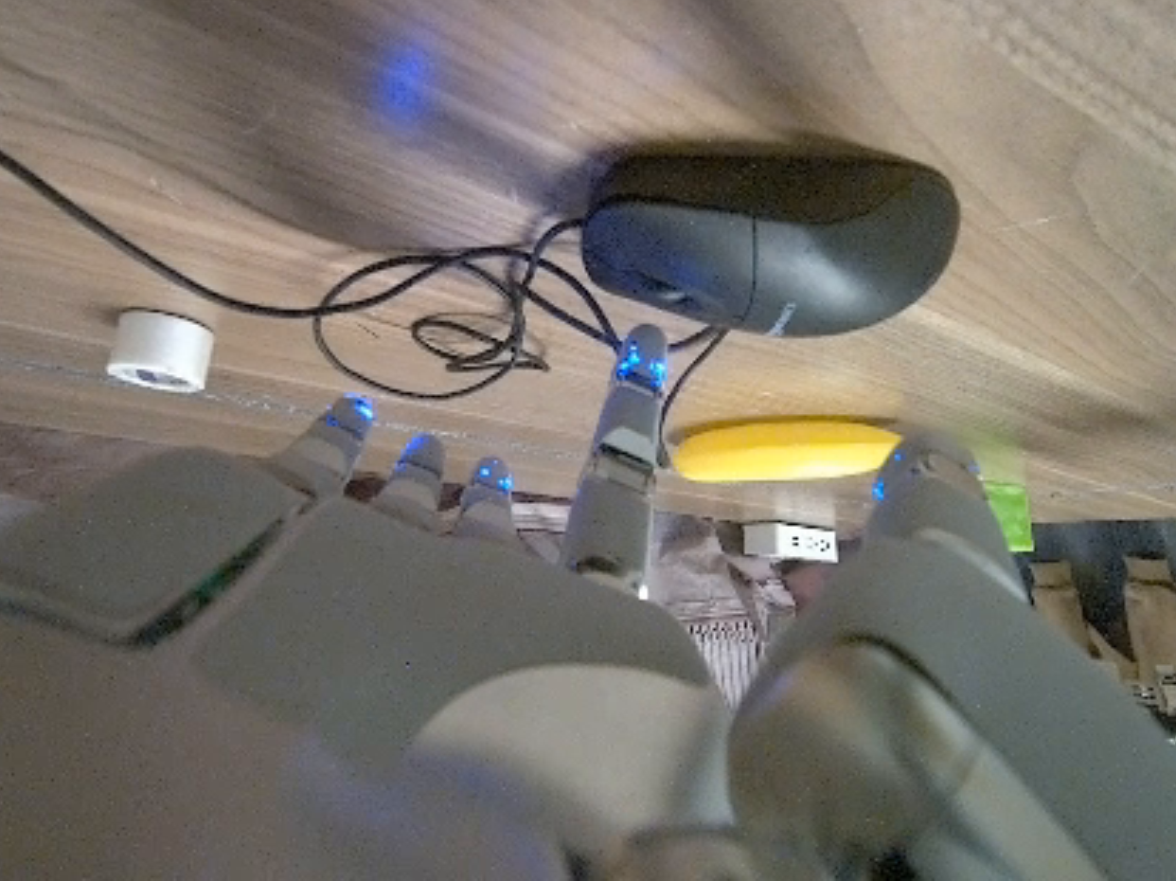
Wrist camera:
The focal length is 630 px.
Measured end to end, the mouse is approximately 0.10 metres.
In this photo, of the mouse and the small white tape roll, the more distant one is the small white tape roll.
